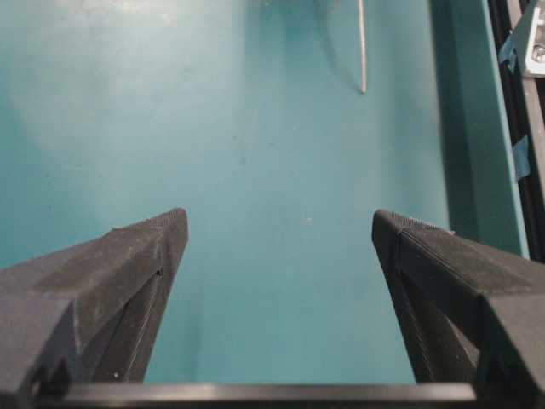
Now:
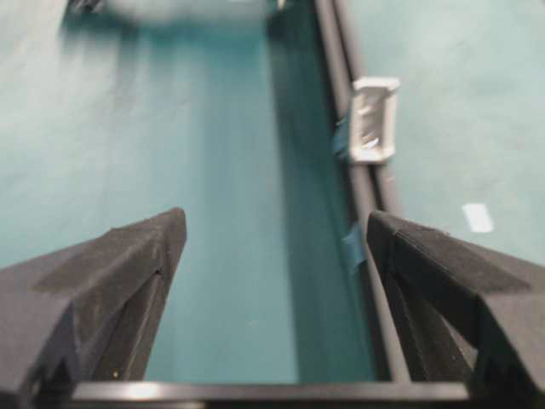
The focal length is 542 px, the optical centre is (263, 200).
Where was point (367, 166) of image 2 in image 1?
[539, 79]
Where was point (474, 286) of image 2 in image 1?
on the gripper
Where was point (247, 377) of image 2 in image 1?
hidden
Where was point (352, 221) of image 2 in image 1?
[521, 133]
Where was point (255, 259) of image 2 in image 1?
[415, 164]
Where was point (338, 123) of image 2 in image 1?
[511, 31]
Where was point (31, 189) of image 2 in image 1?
[205, 86]
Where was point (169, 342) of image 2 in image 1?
[338, 235]
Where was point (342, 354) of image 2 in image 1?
hidden
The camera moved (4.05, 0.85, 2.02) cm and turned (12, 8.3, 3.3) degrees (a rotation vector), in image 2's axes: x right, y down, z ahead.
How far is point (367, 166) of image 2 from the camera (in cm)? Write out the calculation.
In image 1: (539, 79)
Lens distortion: small
Corrected for the turn = (539, 79) rotated by (-12, -8.3, -3.3) degrees = (437, 186)
Shift in x = 437 - 367 = 70 px
Pixels from centre = 437 - 263 = 174 px
Depth = (focal length * move right - pixels from centre * move ahead) / shift = (542 * 4.05 - 174 * 2.02) / 70 = (2195.1 - 351.48) / 70 = 1843.62 / 70 = 26.3 cm
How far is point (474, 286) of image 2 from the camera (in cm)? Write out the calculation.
In image 1: it moves with the camera, so can't triangulate
Depth by eye ~ 9.9 cm
